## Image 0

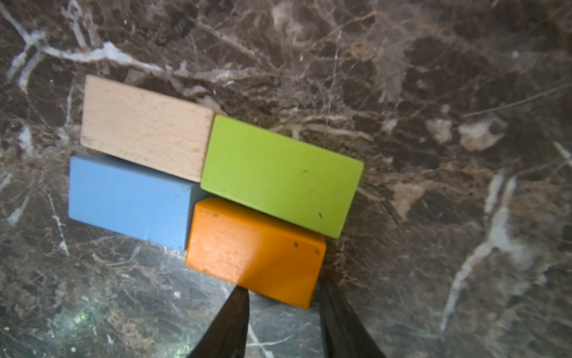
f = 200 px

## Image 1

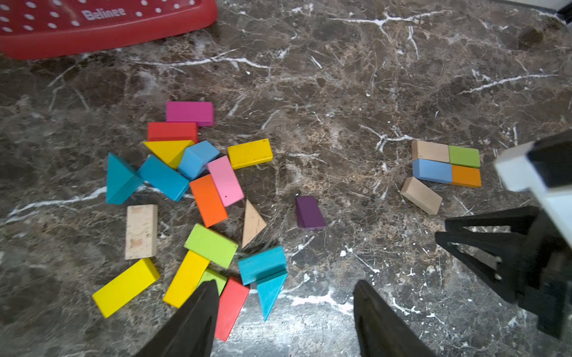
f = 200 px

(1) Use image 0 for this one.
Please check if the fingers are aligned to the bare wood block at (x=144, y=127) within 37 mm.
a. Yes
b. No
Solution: b. No
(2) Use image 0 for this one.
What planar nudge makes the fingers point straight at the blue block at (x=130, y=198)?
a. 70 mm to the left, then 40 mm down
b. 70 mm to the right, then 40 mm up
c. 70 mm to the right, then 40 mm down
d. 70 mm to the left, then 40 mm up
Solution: d. 70 mm to the left, then 40 mm up
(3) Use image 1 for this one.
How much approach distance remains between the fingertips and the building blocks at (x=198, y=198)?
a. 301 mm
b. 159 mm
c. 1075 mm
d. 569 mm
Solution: b. 159 mm
